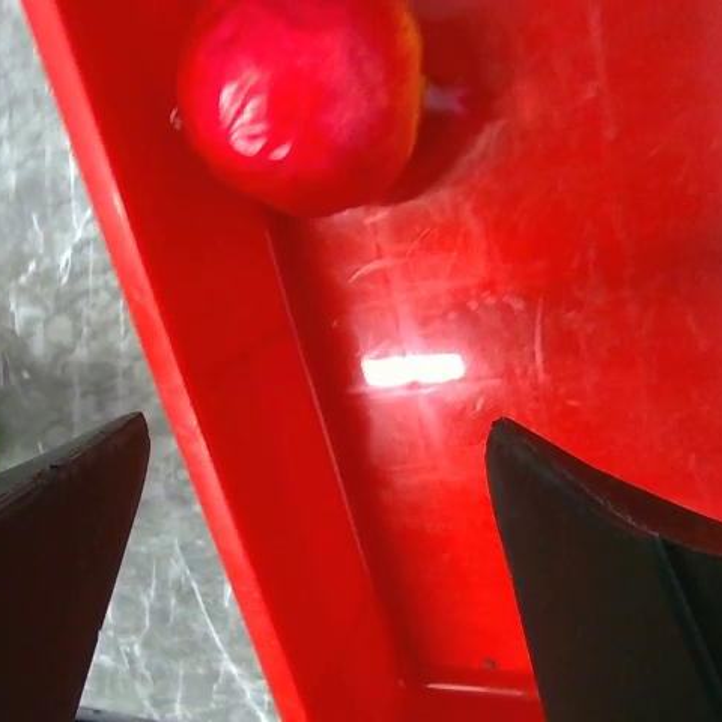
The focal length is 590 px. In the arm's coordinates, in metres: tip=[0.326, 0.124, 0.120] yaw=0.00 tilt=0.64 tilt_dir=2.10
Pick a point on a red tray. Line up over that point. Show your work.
Red tray: at (590, 282)
Spot straight below the gripper: (413, 325)
Offset right in the image ≈ 0.064 m
Offset up in the image ≈ 0.022 m
Image right, in the arm's axes = (cos(yaw), sin(yaw)) = (cos(0.00), sin(0.00)) = (1.000, 0.000)
Image up, in the arm's axes = (-sin(yaw), cos(yaw)) = (0.000, 1.000)
Move = offset right × image right + offset up × image up = 0.064 × (1.000, 0.000) + 0.022 × (0.000, 1.000) = (0.064, 0.022) m
Target = tip + move = (0.326, 0.124) + (0.064, 0.022) = (0.390, 0.146) m
Length of the move = √(0.064² + 0.022²) = 0.068 m
Already lined up (within 0.02 m)? 0.068 ≥ 0.02, so no
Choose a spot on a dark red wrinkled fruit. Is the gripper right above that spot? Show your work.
Dark red wrinkled fruit: at (300, 91)
Spot straight below the gripper: (413, 325)
Offset right in the image ≈ -0.015 m
Offset up in the image ≈ 0.082 m
Image right, in the arm's axes = (cos(yaw), sin(yaw)) = (cos(0.00), sin(0.00)) = (1.000, 0.000)
Image up, in the arm's axes = (-sin(yaw), cos(yaw)) = (0.000, 1.000)
Move = offset right × image right + offset up × image up = -0.015 × (1.000, 0.000) + 0.082 × (0.000, 1.000) = (-0.015, 0.082) m
Target = tip + move = (0.326, 0.124) + (-0.015, 0.082) = (0.311, 0.206) m
Length of the move = √((-0.015)² + 0.082²) = 0.083 m
Lined up (within 0.02 m)? 0.083 ≥ 0.02, so no
